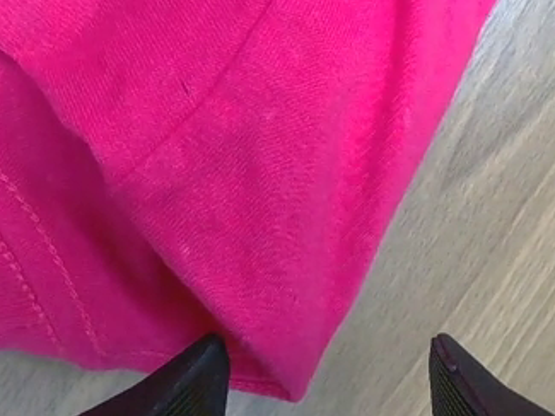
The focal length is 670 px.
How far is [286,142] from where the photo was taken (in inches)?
5.28

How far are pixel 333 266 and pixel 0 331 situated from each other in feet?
0.240

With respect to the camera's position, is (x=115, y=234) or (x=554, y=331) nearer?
(x=115, y=234)

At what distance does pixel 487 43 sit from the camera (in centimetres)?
17.0

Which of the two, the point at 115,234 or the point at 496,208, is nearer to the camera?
the point at 115,234

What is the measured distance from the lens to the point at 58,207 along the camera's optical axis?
0.147 m

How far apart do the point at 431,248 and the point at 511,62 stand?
5.3cm

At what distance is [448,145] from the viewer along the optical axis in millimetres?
173

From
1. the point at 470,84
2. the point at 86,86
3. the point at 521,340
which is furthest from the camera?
the point at 521,340

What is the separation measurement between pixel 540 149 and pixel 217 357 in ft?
0.353

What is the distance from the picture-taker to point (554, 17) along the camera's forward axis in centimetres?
17.3

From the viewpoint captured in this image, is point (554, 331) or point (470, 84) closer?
point (470, 84)

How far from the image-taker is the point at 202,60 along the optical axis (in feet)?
0.433

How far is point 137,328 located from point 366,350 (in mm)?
63

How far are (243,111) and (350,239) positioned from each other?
0.120ft

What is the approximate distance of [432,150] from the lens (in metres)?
0.172

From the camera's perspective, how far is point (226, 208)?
13.6cm

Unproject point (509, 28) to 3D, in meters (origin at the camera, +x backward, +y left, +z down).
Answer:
(-0.171, -0.060, -0.046)

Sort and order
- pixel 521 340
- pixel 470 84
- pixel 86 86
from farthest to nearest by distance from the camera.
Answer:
pixel 521 340
pixel 470 84
pixel 86 86

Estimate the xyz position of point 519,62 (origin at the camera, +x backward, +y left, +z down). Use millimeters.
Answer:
(-174, -64, -39)

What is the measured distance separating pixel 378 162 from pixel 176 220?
0.144 ft

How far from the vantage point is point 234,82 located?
5.19 inches

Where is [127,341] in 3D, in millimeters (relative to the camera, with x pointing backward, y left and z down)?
(-153, 34, 30)
